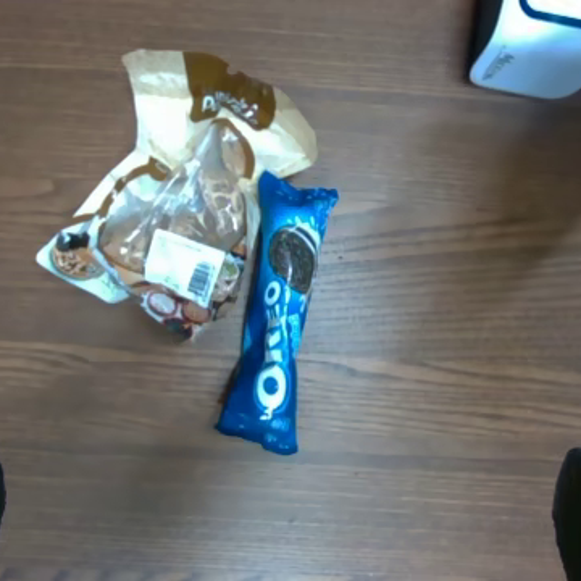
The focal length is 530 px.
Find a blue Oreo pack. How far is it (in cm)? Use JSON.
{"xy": [278, 315], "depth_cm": 36.0}
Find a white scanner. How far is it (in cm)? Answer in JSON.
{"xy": [546, 39], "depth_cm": 36.9}
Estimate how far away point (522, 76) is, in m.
0.404
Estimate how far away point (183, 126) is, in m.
0.392
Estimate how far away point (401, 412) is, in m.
0.404
